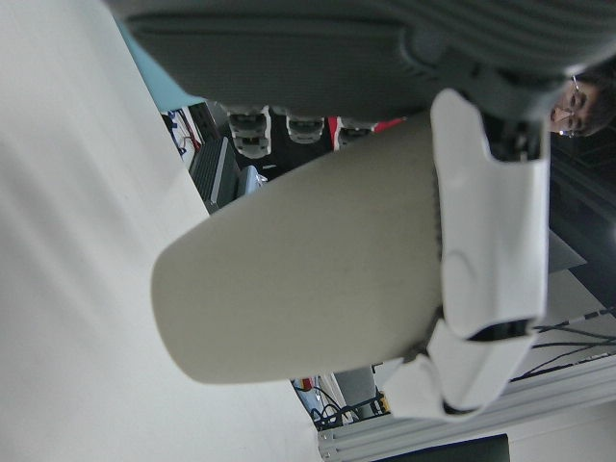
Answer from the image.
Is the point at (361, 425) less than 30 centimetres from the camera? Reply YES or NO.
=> NO
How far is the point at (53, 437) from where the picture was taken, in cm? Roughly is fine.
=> Depth: 21 centimetres.
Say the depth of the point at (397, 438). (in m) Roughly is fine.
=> The depth is 0.70 metres.
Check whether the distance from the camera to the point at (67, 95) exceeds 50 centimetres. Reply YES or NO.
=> NO
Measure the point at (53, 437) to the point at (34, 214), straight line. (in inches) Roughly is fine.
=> Straight line: 5 inches.
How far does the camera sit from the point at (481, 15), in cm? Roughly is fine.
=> Around 6 centimetres.
